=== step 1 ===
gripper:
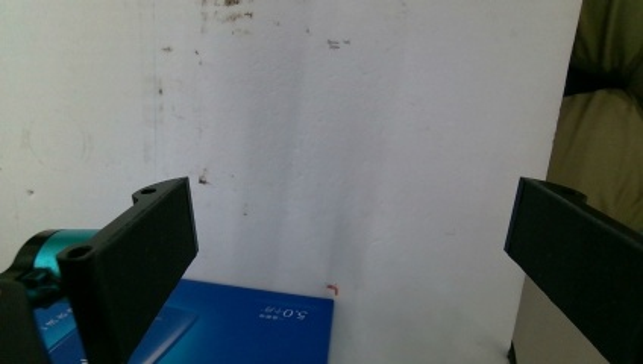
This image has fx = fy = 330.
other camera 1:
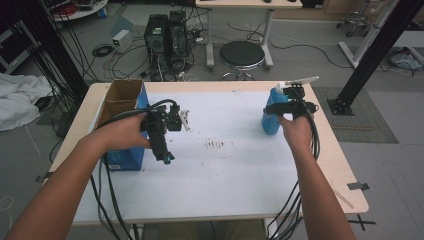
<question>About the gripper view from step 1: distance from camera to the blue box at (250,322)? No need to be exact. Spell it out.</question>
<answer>two hundred thirty-one millimetres</answer>
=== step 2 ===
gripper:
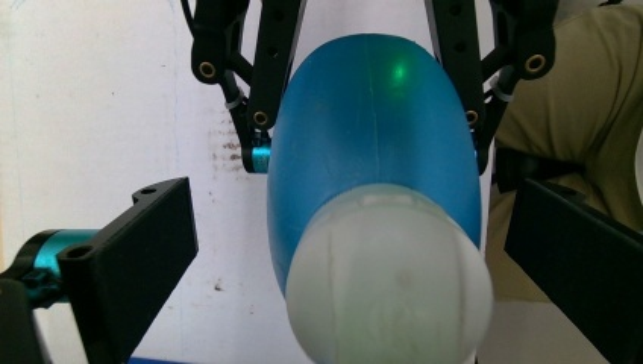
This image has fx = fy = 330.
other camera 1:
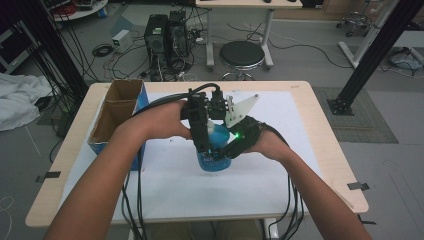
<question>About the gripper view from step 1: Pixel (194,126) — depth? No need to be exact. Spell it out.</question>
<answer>two hundred fifty-six millimetres</answer>
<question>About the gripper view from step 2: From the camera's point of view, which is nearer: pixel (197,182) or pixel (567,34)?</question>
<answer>pixel (197,182)</answer>
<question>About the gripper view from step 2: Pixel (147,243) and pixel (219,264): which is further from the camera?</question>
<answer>pixel (219,264)</answer>
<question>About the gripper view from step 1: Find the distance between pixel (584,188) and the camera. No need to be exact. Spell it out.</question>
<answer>three hundred sixty millimetres</answer>
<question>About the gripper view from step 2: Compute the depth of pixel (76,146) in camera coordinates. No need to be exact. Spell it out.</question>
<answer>three hundred thirty-nine millimetres</answer>
